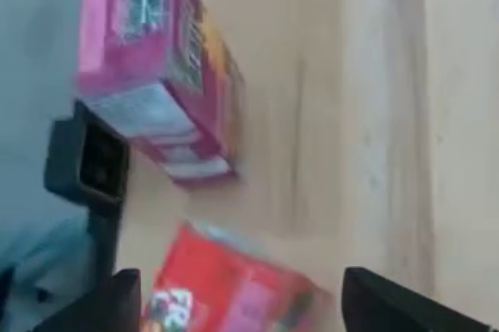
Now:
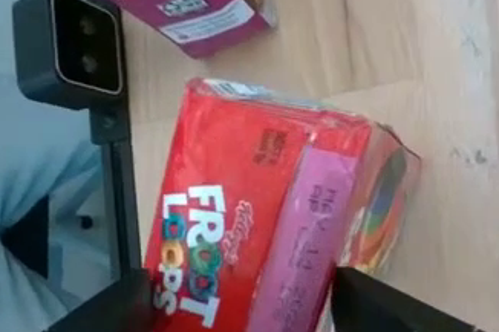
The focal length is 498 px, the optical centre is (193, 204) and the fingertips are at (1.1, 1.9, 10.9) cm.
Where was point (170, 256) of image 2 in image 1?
[150, 330]
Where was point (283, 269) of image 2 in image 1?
out of view
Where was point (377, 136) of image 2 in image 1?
[292, 281]
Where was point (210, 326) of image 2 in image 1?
out of view
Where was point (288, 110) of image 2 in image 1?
[239, 255]
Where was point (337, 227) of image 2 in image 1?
[258, 331]
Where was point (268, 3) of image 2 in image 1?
[240, 162]
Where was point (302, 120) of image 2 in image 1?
[246, 262]
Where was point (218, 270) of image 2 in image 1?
out of view
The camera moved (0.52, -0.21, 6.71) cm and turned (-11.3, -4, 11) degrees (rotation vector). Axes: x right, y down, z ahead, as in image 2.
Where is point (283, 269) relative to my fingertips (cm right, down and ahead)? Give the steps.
Same point in image 1: out of view, so can't triangulate
Depth by eye ≈ 9.6 cm
Right of the camera = (x - centre x) * depth / focal length = (283 - 193) * 9.6 / 498 = 1.7 cm
Down from the camera = (y - centre y) * depth / focal length = (269 - 204) * 9.6 / 498 = 1.3 cm
Offset = (right, down, depth) - fingertips = (1.7, 1.3, 9.6) - (1.1, 1.9, 10.9) = (0.6, -0.6, -1.3) cm
If I closed now, would that point be between the fingertips? maybe
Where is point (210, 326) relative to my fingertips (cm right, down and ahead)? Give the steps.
Same point in image 1: out of view, so can't triangulate
Depth by eye ≈ 10.1 cm
Right of the camera = (x - centre x) * depth / focal length = (210 - 193) * 10.1 / 498 = 0.3 cm
Down from the camera = (y - centre y) * depth / focal length = (326 - 204) * 10.1 / 498 = 2.5 cm
Offset = (right, down, depth) - fingertips = (0.3, 2.5, 10.1) - (1.1, 1.9, 10.9) = (-0.8, 0.6, -0.8) cm
If I closed now, would that point be between the fingertips? yes
